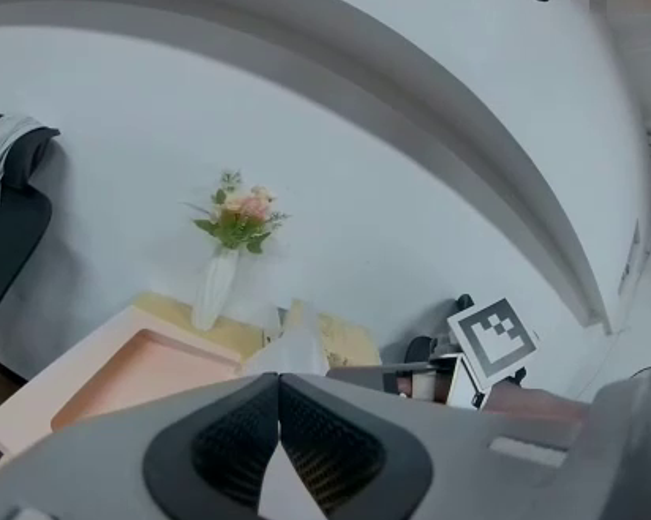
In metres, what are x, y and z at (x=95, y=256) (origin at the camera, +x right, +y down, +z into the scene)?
(-0.602, -0.008, 0.453)

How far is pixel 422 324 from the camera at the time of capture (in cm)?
81.3

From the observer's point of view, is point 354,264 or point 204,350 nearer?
point 204,350

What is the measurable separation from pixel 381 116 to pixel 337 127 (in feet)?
0.42

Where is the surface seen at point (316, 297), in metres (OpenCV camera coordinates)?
(-0.023, 0.107, 0.666)

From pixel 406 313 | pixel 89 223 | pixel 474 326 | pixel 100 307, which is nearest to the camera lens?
pixel 474 326

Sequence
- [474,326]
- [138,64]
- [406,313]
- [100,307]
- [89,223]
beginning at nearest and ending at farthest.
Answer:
[474,326] → [138,64] → [89,223] → [100,307] → [406,313]

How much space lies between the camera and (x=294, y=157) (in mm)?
542

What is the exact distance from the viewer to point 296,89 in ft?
1.63

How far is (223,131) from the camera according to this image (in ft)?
1.57

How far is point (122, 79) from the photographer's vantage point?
36.0 cm

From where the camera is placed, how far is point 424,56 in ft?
1.34

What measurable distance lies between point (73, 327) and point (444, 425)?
2.996 ft

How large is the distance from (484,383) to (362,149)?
56.4 cm

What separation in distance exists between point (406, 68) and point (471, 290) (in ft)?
2.43

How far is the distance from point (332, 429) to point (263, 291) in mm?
569

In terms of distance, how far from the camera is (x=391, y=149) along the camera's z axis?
604mm

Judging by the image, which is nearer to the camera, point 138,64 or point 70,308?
point 138,64

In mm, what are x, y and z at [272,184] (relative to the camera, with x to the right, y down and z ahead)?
(-123, -184, 546)

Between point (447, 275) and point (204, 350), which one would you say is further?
point (447, 275)

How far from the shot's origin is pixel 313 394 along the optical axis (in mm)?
88

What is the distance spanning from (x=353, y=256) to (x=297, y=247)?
15.7 cm

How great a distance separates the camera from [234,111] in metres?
0.47
